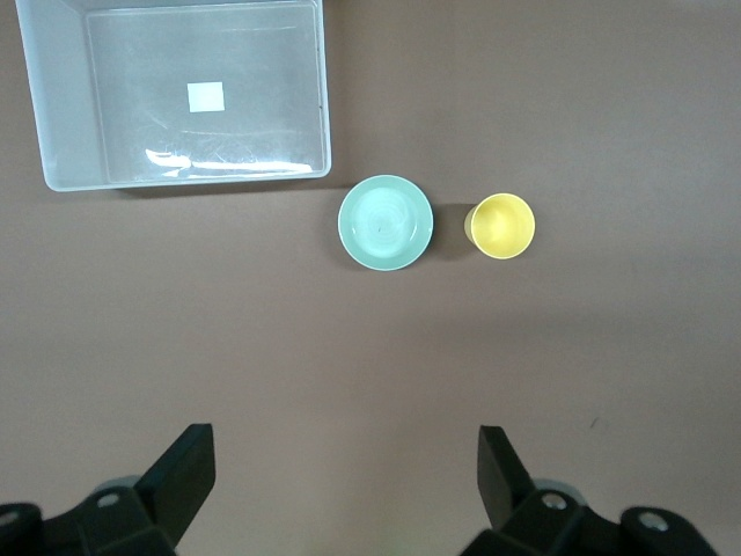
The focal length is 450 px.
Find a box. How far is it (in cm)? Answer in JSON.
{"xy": [155, 92], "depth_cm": 57.8}
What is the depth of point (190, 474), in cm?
13.2
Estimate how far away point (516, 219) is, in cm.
57.1
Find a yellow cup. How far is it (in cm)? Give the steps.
Pixel: (500, 225)
Edge pixels: (479, 202), (525, 248)
Span in pixels = √((525 − 479)² + (248 − 202)²) = 65 px
Physical span ≈ 8.5 cm
Distance = focal length × physical span / span in pixels = 450 × 8.5 / 65 = 58.8 cm
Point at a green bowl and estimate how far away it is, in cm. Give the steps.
Pixel: (384, 222)
Edge pixels: (385, 175), (385, 270)
Span in pixels = 270 − 175 = 95 px
Physical span ≈ 12.2 cm
Distance = focal length × physical span / span in pixels = 450 × 12.2 / 95 = 57.8 cm
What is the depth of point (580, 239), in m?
0.617
